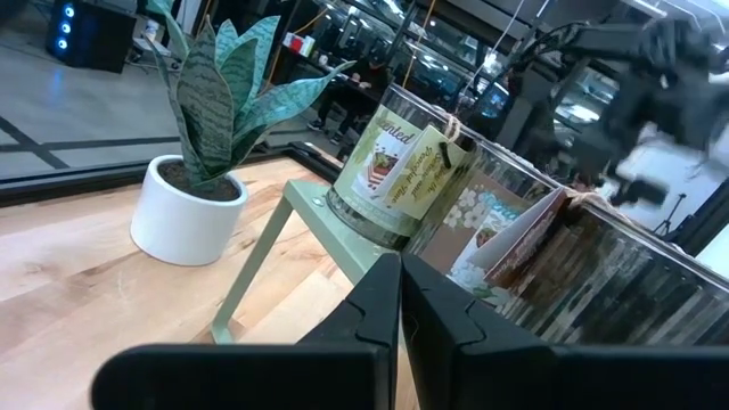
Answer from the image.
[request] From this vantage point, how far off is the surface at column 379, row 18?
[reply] The z-distance from the camera to the surface at column 379, row 18 is 3423 millimeters.
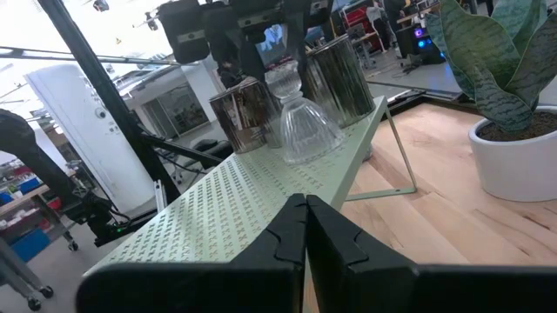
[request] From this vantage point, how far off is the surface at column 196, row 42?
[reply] The z-distance from the camera to the surface at column 196, row 42 is 299 millimeters.
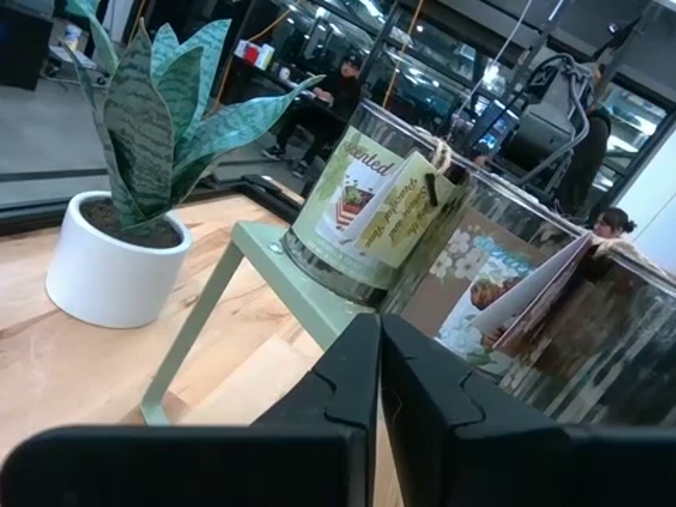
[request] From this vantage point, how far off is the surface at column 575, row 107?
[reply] The z-distance from the camera to the surface at column 575, row 107 is 501 millimeters.
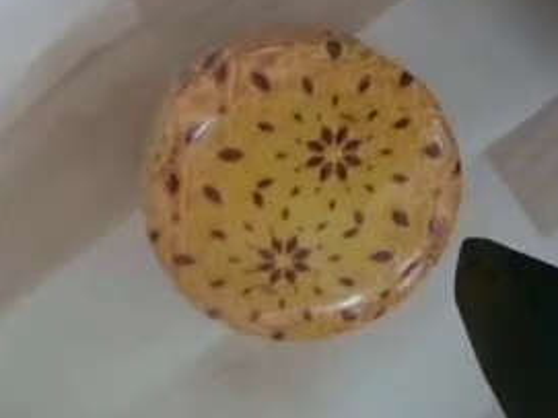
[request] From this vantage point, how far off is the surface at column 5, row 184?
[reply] The z-distance from the camera to the surface at column 5, row 184 is 161 millimeters.
